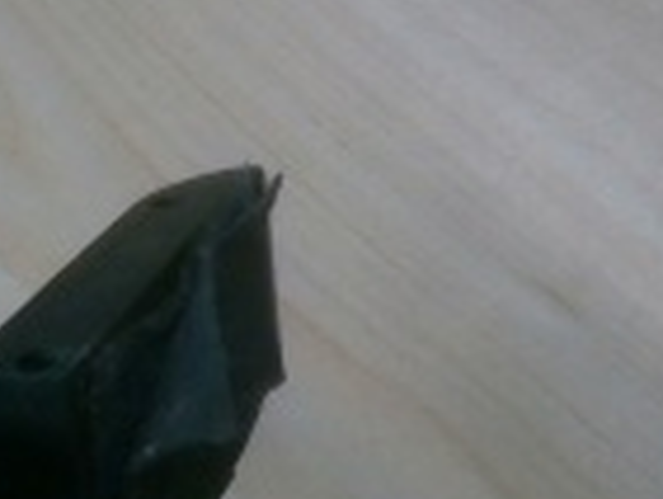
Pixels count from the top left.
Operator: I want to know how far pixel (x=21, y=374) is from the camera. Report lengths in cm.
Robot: About 6.7 cm from the camera.
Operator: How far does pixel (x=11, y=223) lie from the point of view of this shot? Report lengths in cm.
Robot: Roughly 15.0 cm.
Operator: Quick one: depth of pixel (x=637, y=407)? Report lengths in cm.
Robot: It's about 12.1 cm away.
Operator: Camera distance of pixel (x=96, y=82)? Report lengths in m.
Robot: Close to 0.155 m.
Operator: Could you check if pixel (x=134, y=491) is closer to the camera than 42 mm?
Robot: no
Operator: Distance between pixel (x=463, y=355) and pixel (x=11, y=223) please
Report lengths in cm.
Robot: I'd say 6.5 cm.
